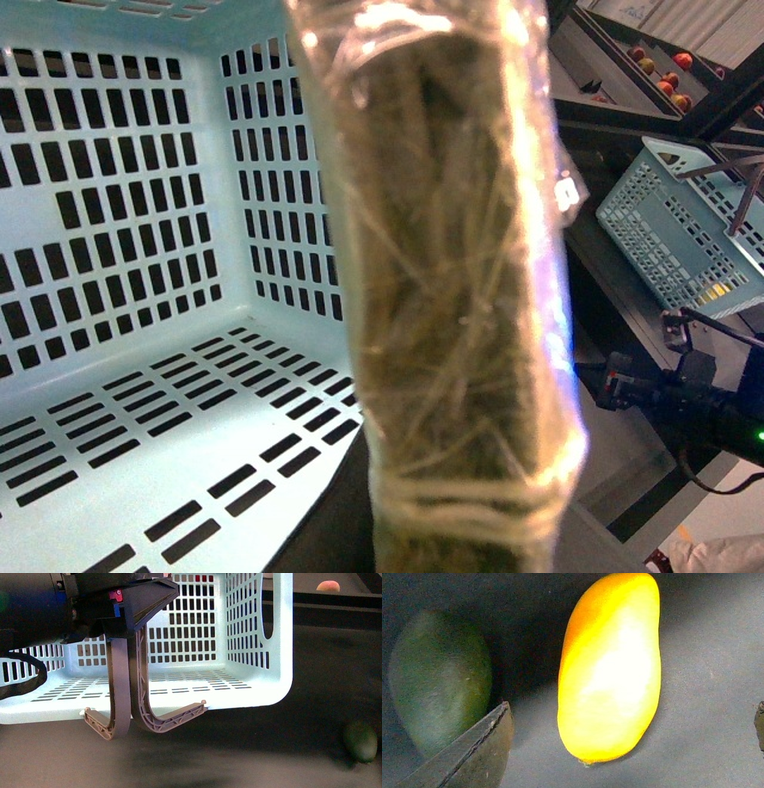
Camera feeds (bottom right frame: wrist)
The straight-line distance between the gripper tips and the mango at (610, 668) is 6 centimeters.
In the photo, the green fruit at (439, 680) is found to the left of the gripper.
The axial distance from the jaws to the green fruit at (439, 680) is 6 centimeters.
